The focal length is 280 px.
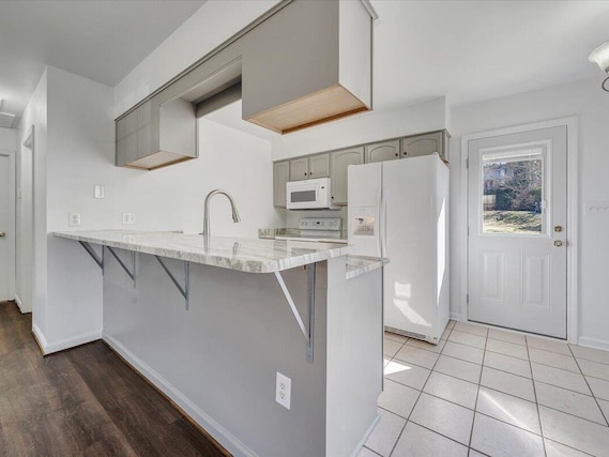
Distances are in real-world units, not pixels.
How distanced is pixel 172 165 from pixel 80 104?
2.86 feet

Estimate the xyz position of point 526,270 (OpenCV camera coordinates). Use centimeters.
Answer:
(224, 42, 277)

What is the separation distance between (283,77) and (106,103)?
2.32m

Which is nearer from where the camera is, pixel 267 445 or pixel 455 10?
pixel 267 445

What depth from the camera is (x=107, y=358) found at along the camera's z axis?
7.80ft

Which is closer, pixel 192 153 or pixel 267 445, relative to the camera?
pixel 267 445

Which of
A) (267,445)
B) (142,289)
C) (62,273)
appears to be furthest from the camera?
(62,273)

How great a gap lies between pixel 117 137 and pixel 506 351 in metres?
4.06

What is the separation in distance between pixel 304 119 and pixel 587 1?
1.81 m

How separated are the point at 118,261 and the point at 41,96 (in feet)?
5.60

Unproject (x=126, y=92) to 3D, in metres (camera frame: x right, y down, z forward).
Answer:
(-1.59, -1.22, 2.58)

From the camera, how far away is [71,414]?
1.68 metres

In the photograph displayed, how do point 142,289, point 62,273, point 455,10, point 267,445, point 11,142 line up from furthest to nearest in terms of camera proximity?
point 11,142 → point 62,273 → point 142,289 → point 455,10 → point 267,445

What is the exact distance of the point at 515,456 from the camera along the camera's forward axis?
1.32 meters

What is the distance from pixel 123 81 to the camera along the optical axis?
2.62m

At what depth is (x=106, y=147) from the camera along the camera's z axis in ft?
8.92

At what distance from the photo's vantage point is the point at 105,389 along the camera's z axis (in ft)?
6.34

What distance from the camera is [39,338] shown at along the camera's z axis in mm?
2640

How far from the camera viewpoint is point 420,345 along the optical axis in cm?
257

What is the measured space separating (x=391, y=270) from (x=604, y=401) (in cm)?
162

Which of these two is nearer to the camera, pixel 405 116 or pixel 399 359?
pixel 399 359

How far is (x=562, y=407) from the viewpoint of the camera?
1.66 meters

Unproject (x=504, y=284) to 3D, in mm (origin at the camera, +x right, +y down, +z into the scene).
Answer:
(2104, 585, 2886)
